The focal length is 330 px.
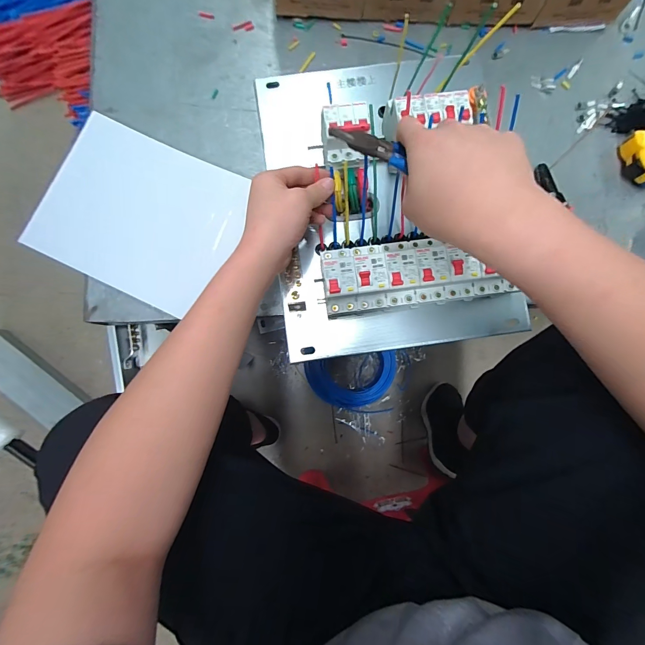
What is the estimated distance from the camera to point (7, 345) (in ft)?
2.589

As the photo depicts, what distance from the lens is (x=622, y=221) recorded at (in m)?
0.484

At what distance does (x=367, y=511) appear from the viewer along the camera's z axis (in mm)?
431

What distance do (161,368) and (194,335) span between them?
37mm

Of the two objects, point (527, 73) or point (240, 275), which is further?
point (527, 73)

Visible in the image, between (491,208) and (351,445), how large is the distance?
0.745m

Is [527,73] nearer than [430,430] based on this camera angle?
Yes

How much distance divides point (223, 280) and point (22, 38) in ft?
3.968

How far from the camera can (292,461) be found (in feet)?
2.778

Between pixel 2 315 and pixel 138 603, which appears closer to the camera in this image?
pixel 138 603

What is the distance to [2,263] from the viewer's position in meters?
0.885

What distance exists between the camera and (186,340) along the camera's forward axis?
27.9 centimetres

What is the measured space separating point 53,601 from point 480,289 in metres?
0.453

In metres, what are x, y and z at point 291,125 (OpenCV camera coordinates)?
(-0.044, -0.283, 0.472)

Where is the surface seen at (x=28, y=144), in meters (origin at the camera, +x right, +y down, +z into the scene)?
(-0.820, -0.496, 0.916)

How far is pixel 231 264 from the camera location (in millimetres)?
316

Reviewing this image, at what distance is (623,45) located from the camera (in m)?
0.520

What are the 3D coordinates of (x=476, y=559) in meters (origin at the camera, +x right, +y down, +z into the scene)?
(0.184, 0.284, 0.393)

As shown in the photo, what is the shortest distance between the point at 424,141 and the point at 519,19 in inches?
17.14

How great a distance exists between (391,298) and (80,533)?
13.50 inches

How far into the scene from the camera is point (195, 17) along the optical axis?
1.631ft

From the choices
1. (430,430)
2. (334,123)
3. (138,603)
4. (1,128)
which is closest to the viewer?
(138,603)

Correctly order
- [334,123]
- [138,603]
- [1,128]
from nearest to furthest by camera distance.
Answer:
[138,603] < [334,123] < [1,128]
